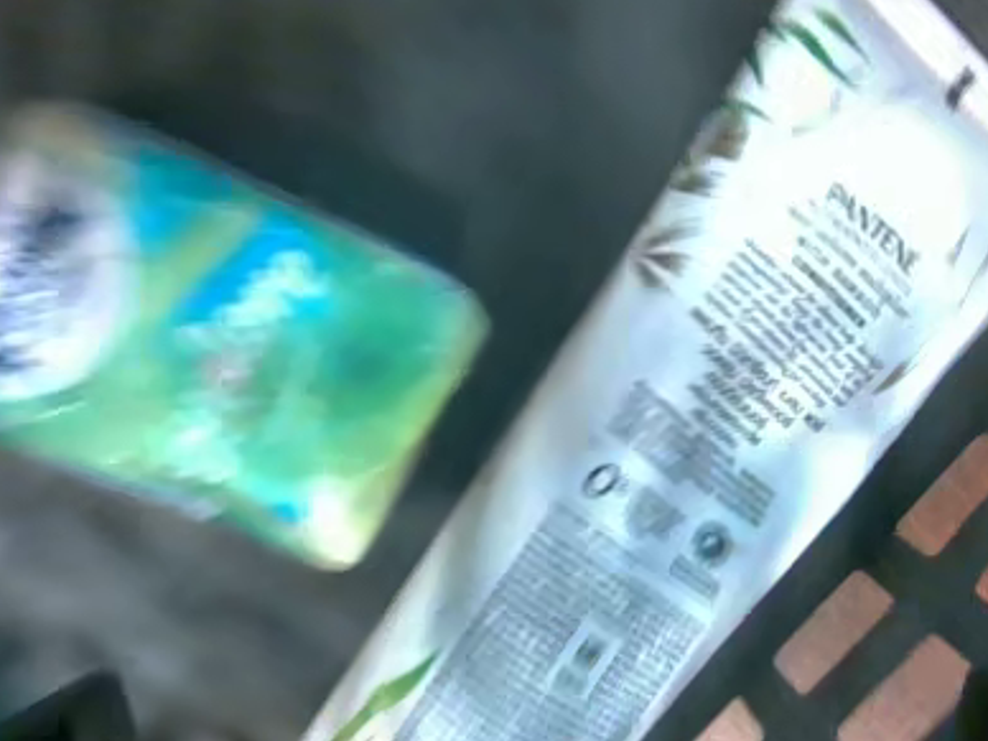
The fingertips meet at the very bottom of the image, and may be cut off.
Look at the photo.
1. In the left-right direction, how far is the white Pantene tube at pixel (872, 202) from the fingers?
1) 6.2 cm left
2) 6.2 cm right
2)
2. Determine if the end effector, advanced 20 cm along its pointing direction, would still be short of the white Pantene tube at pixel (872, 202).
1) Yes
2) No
2)
